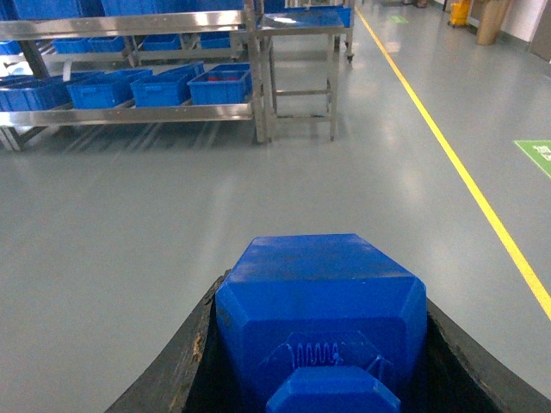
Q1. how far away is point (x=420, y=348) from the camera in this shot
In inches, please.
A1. 2.8 inches

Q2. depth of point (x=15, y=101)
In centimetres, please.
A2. 226.2 centimetres

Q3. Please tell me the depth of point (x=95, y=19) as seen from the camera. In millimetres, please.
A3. 1931 millimetres

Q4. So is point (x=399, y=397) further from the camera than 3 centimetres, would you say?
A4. yes

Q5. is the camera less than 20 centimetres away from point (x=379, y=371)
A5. yes

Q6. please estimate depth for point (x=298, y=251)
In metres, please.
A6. 0.097 metres

